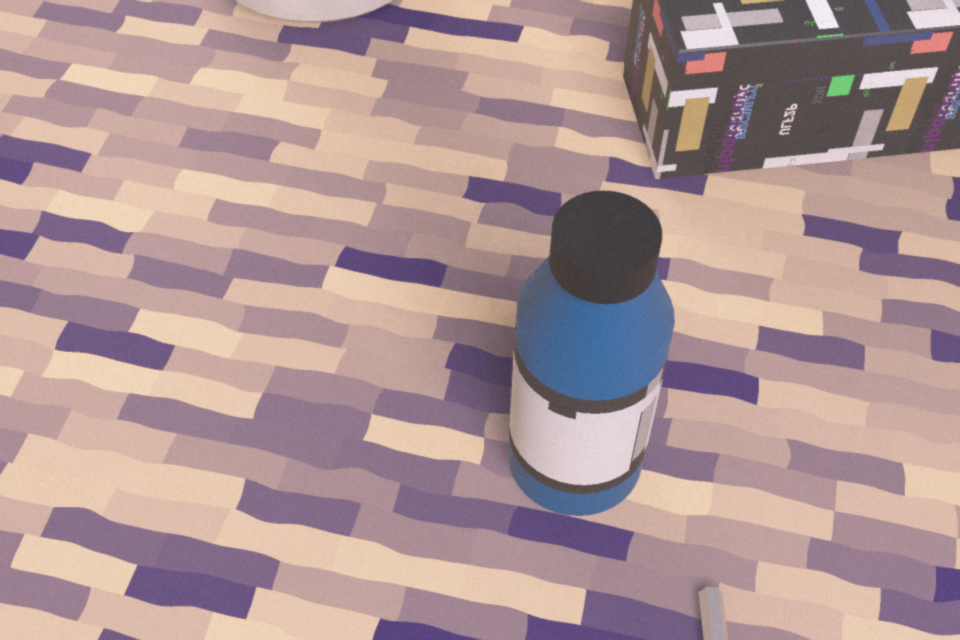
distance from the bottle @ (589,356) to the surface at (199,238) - 20.3 cm
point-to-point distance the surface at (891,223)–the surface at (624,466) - 17.6 cm
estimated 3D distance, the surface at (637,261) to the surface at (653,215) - 1.7 cm
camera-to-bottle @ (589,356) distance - 34.6 cm
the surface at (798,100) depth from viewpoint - 48.3 cm
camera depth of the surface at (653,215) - 33.8 cm
